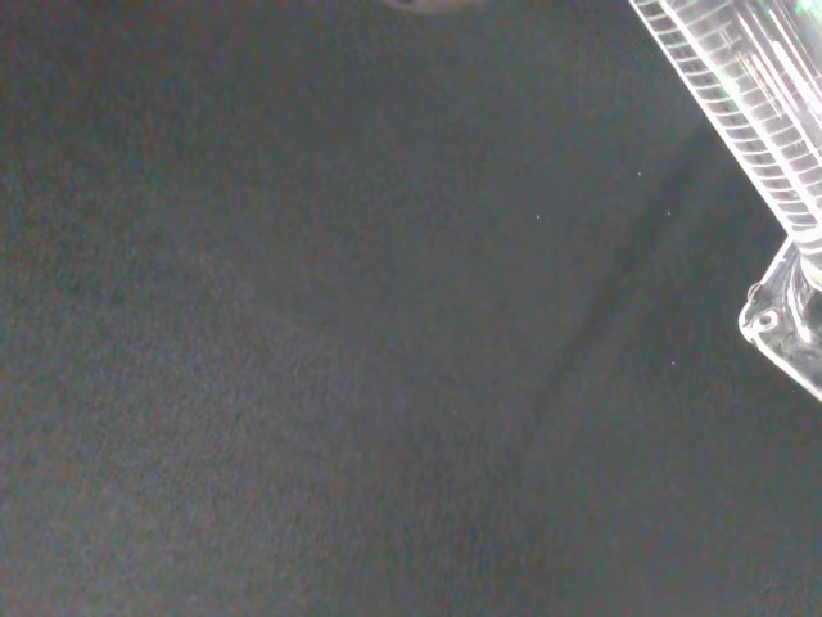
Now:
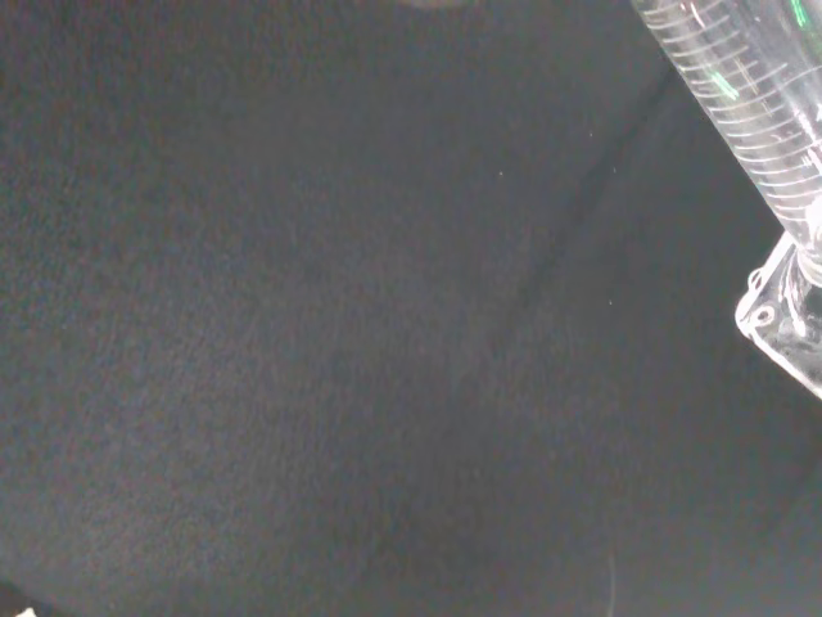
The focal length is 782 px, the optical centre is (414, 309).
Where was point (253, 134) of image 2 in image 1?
[265, 179]
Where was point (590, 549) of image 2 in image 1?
out of view
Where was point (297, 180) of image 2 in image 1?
[312, 227]
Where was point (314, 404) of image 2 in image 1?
[334, 471]
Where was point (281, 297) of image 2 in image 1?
[297, 352]
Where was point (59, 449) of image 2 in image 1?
[59, 514]
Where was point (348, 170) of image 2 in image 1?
[367, 216]
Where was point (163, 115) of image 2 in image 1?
[171, 159]
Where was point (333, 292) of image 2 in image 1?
[353, 347]
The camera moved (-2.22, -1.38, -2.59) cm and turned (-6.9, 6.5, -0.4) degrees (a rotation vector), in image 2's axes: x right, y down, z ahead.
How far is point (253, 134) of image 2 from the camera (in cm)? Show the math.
Match in image 1: (265, 179)
Lens distortion: small
With the camera's turn undone = (265, 179) rotated by (6.9, -6.5, 0.4) degrees = (166, 73)
Shift in x = 166 − 253 = -87 px
Pixels from centre = 166 − 414 = -248 px
Depth = (focal length × move right − pixels from centre × move ahead) / shift = (782 × (-2.22) − (-248) × (-2.59)) / (-87) = (-1736.04 − 642.32) / (-87) = -2378.36 / (-87) = 27.3 cm
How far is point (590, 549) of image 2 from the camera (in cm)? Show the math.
Match in image 1: out of view, so can't triangulate
Depth by eye ≈ 39.9 cm
